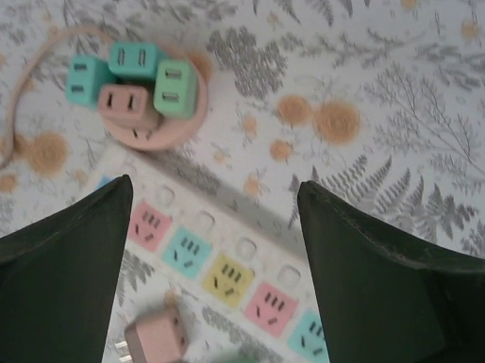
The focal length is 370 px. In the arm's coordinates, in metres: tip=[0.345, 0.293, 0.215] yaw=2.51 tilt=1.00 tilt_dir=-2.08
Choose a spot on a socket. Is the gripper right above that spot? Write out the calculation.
Socket: pixel (270, 308)
Where the gripper would land: (258, 186)
Gap right in the picture ~ 0.012 m
Gap up in the picture ~ -0.101 m
Picture right, in the arm's axes = (cos(yaw), sin(yaw)) = (cos(2.51), sin(2.51)) = (-0.807, 0.590)
Picture up, in the arm's axes = (-sin(yaw), cos(yaw)) = (-0.590, -0.807)
Move = gap right * picture right + gap up * picture up = 0.012 * (-0.807, 0.590) + (-0.101) * (-0.590, -0.807) = (0.050, 0.089) m
Goal = tip + move = (0.345, 0.293) + (0.050, 0.089) = (0.395, 0.382) m
Length of the move = sqrt(0.050**2 + 0.089**2) = 0.102 m
Lined up (within 0.02 m)? 0.102 >= 0.02, so no
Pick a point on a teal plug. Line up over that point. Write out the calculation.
Teal plug: pixel (175, 89)
Where the gripper would land: (258, 186)
Gap right in the picture ~ -0.055 m
Gap up in the picture ~ 0.074 m
Picture right, in the arm's axes = (cos(yaw), sin(yaw)) = (cos(2.51), sin(2.51)) = (-0.807, 0.590)
Picture up, in the arm's axes = (-sin(yaw), cos(yaw)) = (-0.590, -0.807)
Move = gap right * picture right + gap up * picture up = -0.055 * (-0.807, 0.590) + 0.074 * (-0.590, -0.807) = (0.001, -0.092) m
Goal = tip + move = (0.345, 0.293) + (0.001, -0.092) = (0.346, 0.201) m
Length of the move = sqrt(0.001**2 + (-0.092)**2) = 0.092 m
Lined up already (within 0.02 m)? 0.092 >= 0.02, so no
